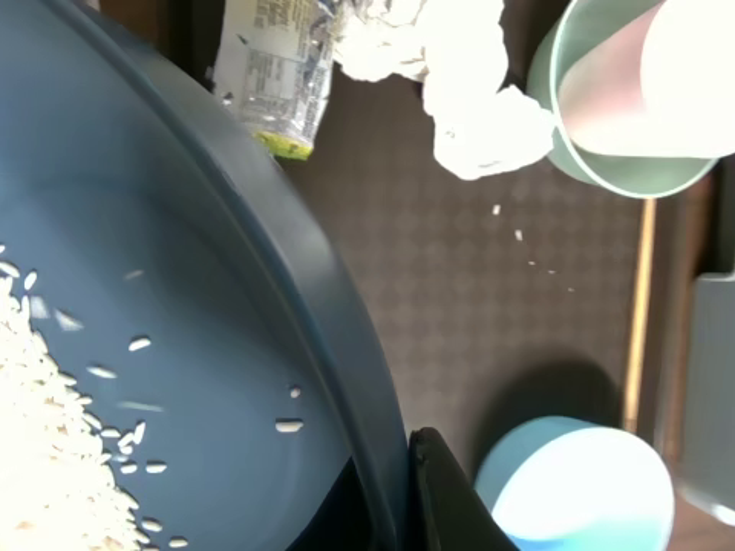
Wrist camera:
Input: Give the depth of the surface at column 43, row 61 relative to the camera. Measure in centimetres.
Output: Maybe 10.9 cm.
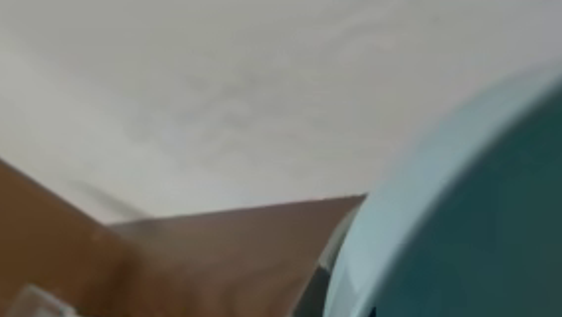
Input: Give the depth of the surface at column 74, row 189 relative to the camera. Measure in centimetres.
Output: Maybe 115.1 cm.
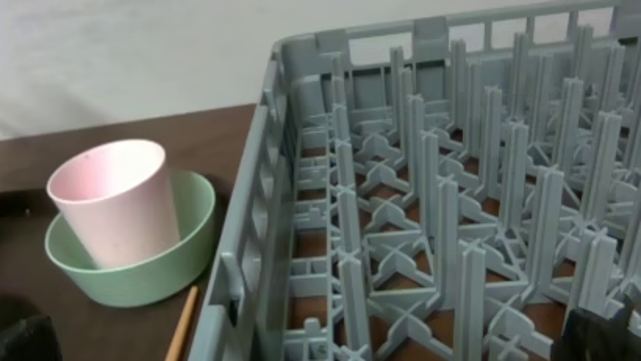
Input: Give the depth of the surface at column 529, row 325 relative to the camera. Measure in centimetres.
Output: Maybe 27.0 cm.
